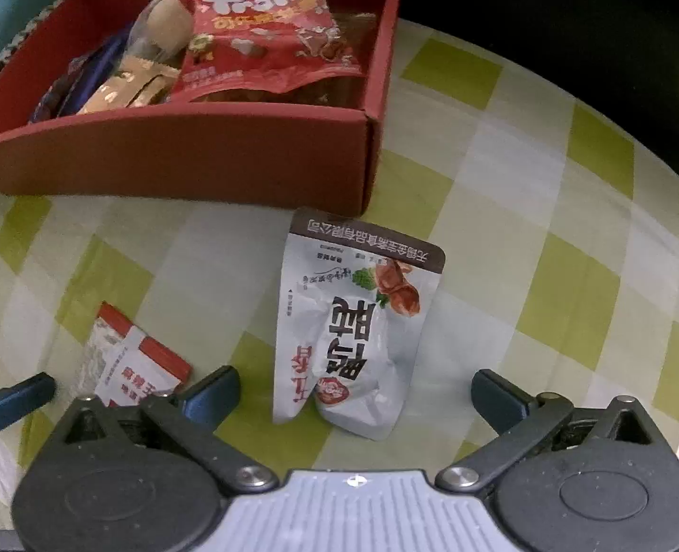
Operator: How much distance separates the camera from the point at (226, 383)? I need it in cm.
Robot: The point at (226, 383) sits about 11.6 cm away.
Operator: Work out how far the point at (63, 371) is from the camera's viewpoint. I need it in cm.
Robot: Around 15.0 cm.
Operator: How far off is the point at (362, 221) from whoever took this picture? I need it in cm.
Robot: 16.5 cm, roughly.
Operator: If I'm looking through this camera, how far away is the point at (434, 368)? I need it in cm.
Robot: The camera is 15.3 cm from the point at (434, 368).
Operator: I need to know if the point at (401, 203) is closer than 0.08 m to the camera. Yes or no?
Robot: no
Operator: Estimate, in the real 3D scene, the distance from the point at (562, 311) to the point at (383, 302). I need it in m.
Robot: Looks like 0.098 m.
